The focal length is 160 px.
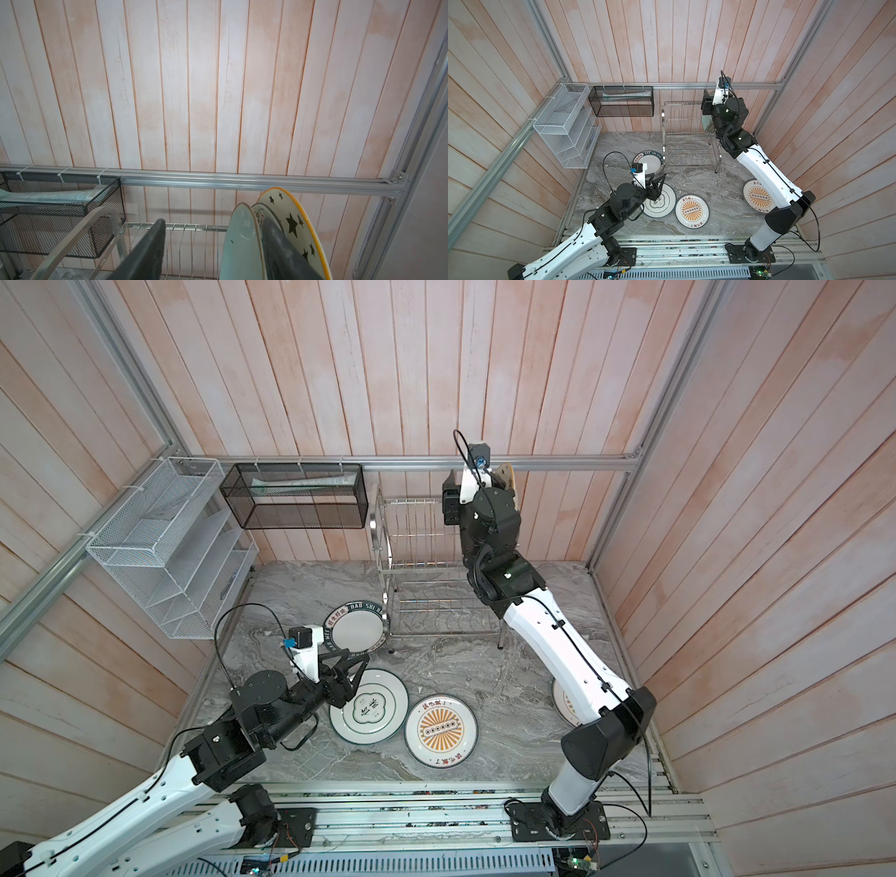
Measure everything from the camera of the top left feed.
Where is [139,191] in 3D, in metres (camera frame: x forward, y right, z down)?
(0.491, -0.236, 0.155)

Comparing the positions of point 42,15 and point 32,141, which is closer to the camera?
point 42,15

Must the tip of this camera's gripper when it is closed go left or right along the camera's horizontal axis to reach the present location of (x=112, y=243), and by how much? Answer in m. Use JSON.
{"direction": "left", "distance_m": 0.195}

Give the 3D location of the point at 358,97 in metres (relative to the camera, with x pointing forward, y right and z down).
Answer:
(0.386, 0.357, -0.094)

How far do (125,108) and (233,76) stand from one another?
11.59 inches

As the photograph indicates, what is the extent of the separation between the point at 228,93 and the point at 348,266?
0.688 meters

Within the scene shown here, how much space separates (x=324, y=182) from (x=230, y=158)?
26.0cm

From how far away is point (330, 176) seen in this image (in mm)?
453

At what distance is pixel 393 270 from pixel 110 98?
2.943 feet

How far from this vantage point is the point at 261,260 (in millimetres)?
187

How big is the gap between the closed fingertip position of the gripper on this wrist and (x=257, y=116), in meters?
0.356

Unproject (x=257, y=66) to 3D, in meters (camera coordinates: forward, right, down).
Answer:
(0.383, 0.103, -0.163)

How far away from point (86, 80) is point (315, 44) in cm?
56.9

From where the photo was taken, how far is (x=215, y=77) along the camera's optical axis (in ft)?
1.295

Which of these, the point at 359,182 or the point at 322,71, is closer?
the point at 322,71

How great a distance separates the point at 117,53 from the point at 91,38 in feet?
0.217

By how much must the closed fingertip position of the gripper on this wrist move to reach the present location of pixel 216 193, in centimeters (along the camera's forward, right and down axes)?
(38.7, 0.4, 10.8)

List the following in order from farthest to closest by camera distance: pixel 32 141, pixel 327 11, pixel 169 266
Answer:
pixel 169 266, pixel 32 141, pixel 327 11

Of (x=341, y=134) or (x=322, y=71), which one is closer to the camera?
(x=322, y=71)

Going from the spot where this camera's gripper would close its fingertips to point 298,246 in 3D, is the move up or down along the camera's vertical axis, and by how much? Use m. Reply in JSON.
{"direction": "down", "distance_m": 0.066}

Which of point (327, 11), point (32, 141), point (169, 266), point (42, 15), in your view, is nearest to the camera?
point (327, 11)

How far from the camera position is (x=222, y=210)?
1.631 feet

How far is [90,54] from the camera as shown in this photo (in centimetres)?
38.8

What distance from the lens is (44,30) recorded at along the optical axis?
14.77 inches

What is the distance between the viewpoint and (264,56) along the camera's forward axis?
14.79 inches

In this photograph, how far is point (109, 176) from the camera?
16.61 inches

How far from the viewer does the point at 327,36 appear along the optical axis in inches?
14.02
